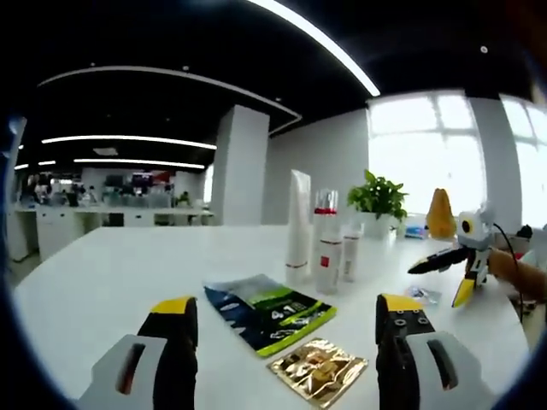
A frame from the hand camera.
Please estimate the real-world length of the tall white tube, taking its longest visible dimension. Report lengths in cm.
About 18.4 centimetres
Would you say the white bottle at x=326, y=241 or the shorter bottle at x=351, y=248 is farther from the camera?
The shorter bottle
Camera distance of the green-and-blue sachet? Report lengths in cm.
About 19.7 centimetres
